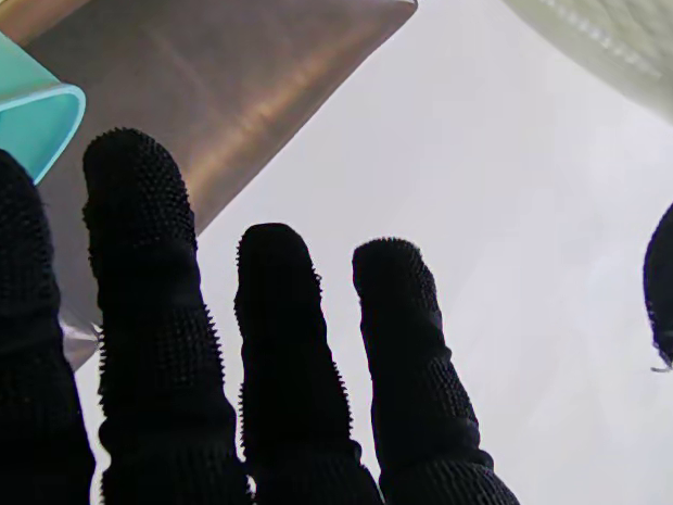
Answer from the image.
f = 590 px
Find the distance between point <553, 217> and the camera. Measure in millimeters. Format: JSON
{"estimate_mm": 534}
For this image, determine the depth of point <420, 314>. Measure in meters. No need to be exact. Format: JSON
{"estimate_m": 0.12}
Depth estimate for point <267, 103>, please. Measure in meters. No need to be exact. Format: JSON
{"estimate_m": 0.51}
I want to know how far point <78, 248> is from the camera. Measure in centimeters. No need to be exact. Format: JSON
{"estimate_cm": 46}
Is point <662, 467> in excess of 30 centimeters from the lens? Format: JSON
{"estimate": true}
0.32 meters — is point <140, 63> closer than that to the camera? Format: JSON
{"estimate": false}
